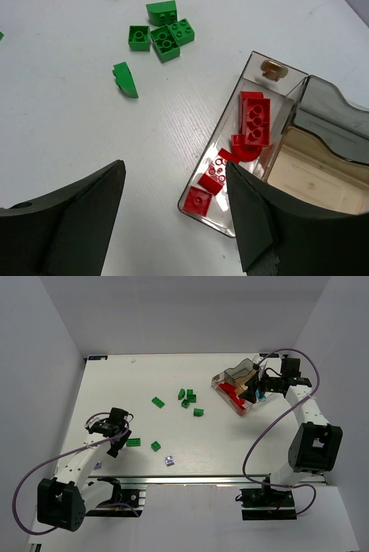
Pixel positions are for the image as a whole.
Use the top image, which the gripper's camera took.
what's the forward distance to the red bricks at [257, 118] from the fingertips along the gripper's pointing direction
Answer: 13.0 centimeters
